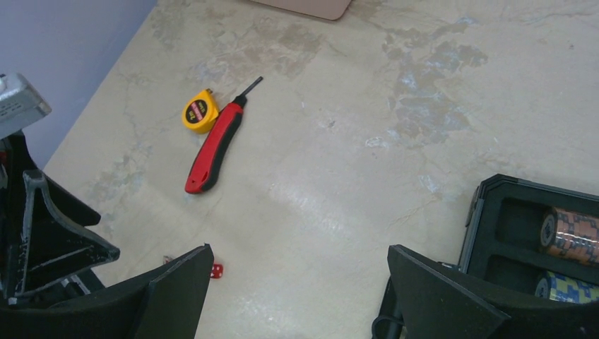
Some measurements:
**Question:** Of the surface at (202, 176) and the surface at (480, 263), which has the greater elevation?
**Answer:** The surface at (480, 263).

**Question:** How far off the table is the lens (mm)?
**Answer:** About 354 millimeters.

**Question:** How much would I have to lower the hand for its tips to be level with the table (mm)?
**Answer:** About 213 millimeters.

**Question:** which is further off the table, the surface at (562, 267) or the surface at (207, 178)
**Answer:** The surface at (562, 267).

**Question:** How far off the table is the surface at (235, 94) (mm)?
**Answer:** About 0 millimeters.

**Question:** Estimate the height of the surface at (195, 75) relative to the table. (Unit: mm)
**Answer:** About 0 millimeters.

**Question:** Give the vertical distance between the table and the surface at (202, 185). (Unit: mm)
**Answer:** About 20 millimeters.

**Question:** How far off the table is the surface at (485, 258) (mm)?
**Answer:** About 53 millimeters.

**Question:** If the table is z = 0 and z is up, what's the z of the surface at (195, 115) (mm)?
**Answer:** About 21 millimeters.

